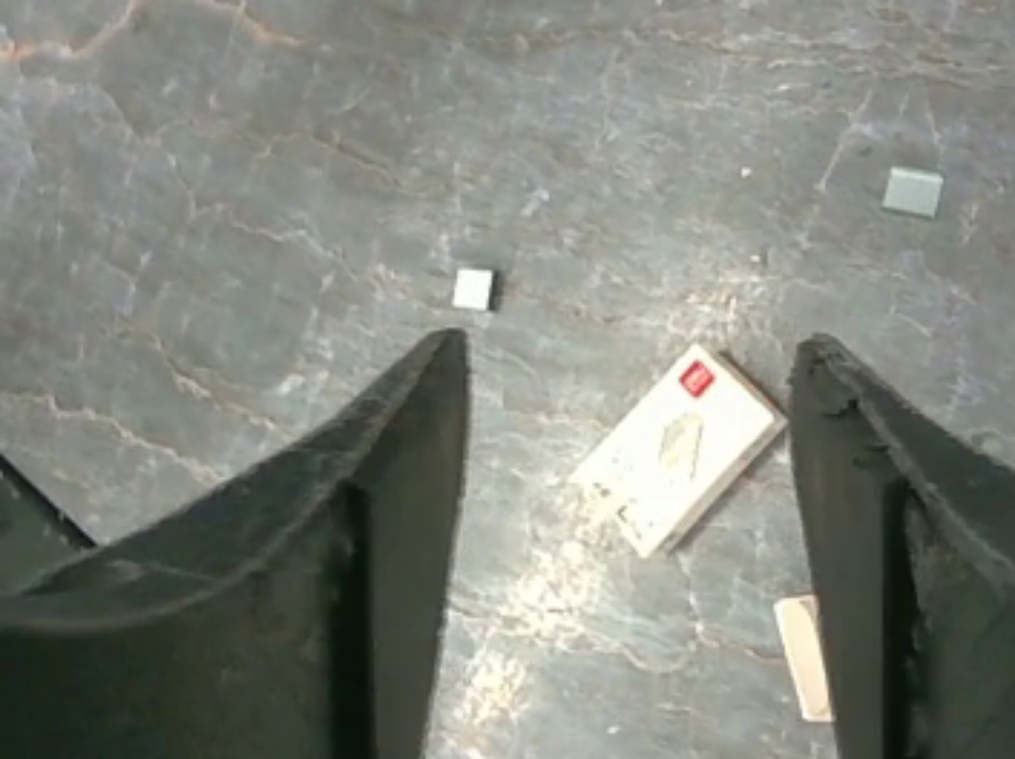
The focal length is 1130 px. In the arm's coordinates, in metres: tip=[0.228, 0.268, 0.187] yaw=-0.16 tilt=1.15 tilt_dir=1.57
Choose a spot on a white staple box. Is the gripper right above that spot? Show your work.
White staple box: pixel (682, 447)
Spot straight below the gripper: (838, 433)
Error right in the picture ≈ -0.039 m
Error up in the picture ≈ -0.003 m
Picture right, in the arm's axes = (cos(yaw), sin(yaw)) = (cos(-0.16), sin(-0.16)) = (0.987, -0.159)
Picture up, in the arm's axes = (-sin(yaw), cos(yaw)) = (0.159, 0.987)
Move = error right × picture right + error up × picture up = -0.039 × (0.987, -0.159) + (-0.003) × (0.159, 0.987) = (-0.039, 0.003) m
Target = tip + move = (0.228, 0.268) + (-0.039, 0.003) = (0.189, 0.271) m
Distance to move = √((-0.039)² + 0.003²) = 0.039 m
Lined up (within 0.02 m)? 0.039 ≥ 0.02, so no
